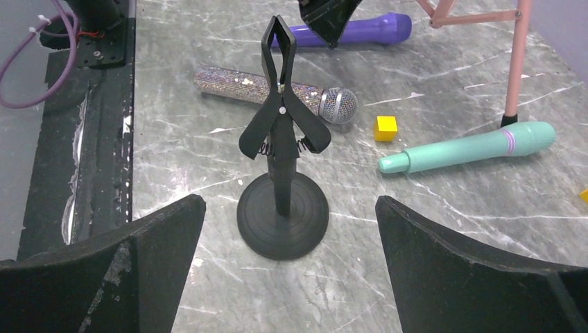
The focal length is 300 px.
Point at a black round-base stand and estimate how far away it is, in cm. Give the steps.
Position in the image: (282, 237)
Opposite edges: (237, 216), (329, 216)
Span in the image = 329 − 237 = 92 px
True span ≈ 10.9 cm
Depth = focal length × true span / span in the image = 300 × 10.9 / 92 = 35.5 cm
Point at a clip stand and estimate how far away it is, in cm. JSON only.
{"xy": [282, 208], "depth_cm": 32.9}
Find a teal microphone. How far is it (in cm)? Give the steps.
Position in the image: (521, 138)
Opposite edges: (379, 160), (555, 134)
Span in the image = √((555 − 379)² + (160 − 134)²) = 178 px
True span ≈ 23.5 cm
Depth = focal length × true span / span in the image = 300 × 23.5 / 178 = 39.6 cm
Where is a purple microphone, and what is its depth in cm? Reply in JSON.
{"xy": [386, 29], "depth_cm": 47.7}
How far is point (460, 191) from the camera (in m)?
0.389
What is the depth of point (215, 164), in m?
0.397
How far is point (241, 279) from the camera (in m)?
0.330
